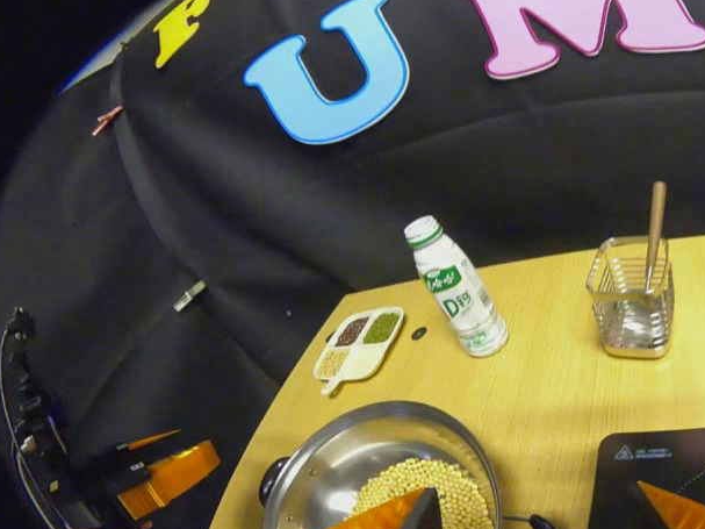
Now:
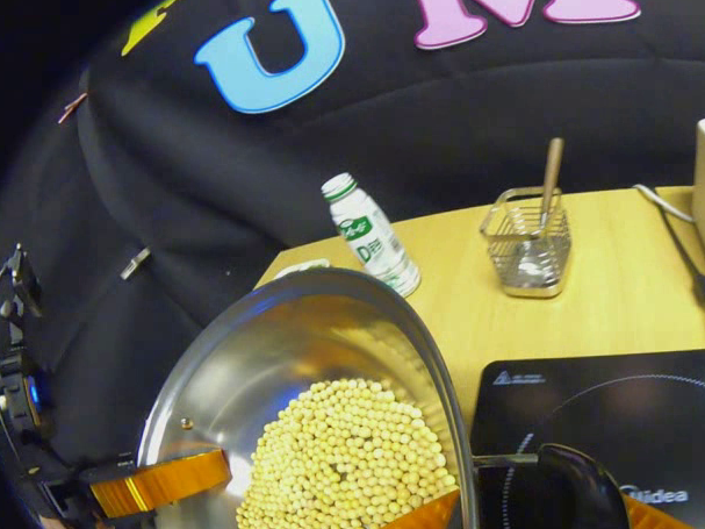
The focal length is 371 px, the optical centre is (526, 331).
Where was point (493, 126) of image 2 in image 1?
[572, 165]
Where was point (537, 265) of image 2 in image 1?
[644, 325]
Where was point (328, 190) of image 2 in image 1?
[411, 235]
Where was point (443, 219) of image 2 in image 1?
[527, 266]
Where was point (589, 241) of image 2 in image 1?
[688, 293]
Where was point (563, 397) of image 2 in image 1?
[693, 471]
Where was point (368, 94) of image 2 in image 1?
[439, 129]
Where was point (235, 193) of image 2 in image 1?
[296, 229]
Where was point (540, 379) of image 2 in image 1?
[666, 453]
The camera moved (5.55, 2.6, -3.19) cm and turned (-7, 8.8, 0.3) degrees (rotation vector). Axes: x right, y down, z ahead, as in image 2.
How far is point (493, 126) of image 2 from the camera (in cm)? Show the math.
Same point in image 1: (572, 165)
Lens distortion: too large to triangulate
Estimated depth ≈ 60.8 cm
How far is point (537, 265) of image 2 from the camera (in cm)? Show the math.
Same point in image 1: (644, 325)
Lens distortion: too large to triangulate
Estimated depth ≈ 40.8 cm
